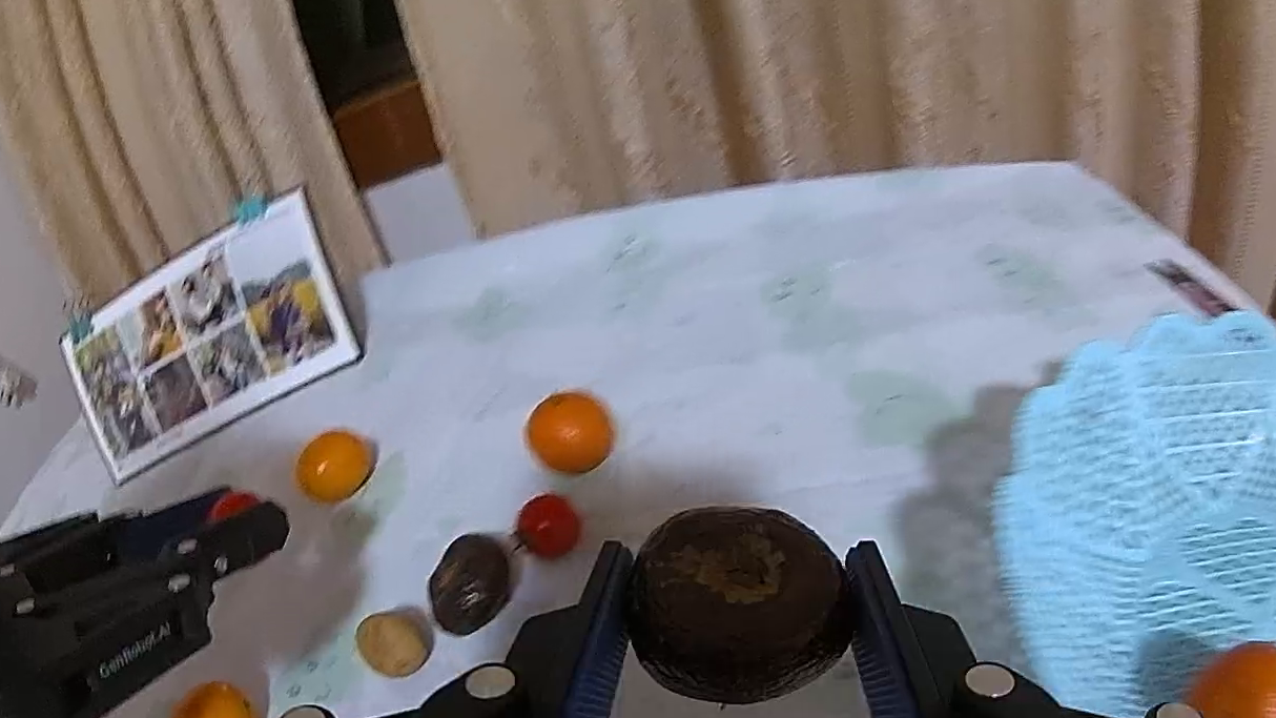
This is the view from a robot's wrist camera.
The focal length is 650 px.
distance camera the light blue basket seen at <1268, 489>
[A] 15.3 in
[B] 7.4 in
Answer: B
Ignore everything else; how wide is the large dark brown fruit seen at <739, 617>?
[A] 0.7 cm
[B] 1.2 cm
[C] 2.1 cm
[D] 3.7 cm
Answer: D
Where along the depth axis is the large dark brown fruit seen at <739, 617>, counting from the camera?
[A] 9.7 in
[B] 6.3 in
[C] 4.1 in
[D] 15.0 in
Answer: C
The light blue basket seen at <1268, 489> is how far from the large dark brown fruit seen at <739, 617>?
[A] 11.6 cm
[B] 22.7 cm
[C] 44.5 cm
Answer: B
